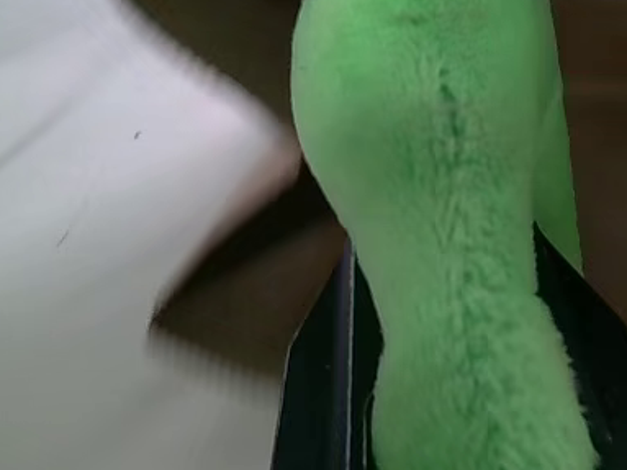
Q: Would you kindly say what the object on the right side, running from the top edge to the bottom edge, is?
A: It is a fuzzy green plush item, which looks like a soft toy.
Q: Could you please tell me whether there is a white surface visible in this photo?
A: Yes, there is.
Q: distance from camera to the green plush toy at (431,192)?
A: The depth of the green plush toy at (431,192) is 6.4 centimetres.
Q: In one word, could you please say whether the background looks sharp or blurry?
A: Blurry
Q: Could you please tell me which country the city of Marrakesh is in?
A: Morocco
